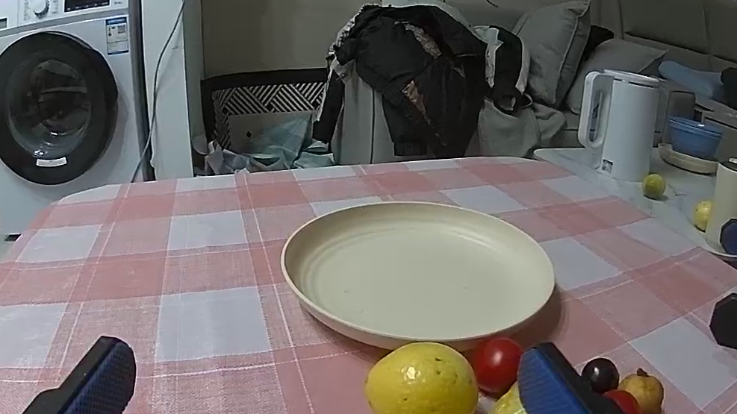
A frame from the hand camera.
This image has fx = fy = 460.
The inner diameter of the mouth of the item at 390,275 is 18.7 cm.
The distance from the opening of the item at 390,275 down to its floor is 2.2 cm.
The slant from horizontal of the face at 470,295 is 1 deg.
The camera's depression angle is 23 deg.
